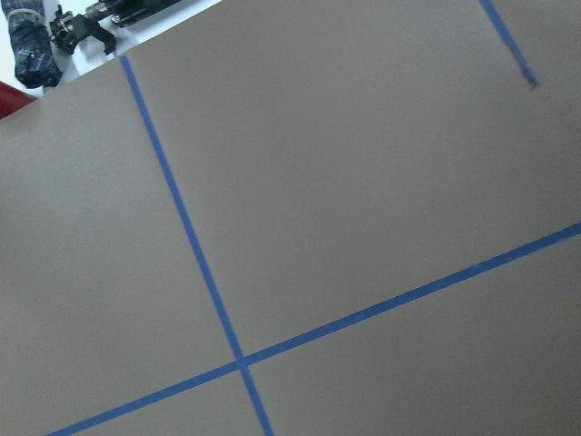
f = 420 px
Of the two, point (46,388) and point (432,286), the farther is point (46,388).
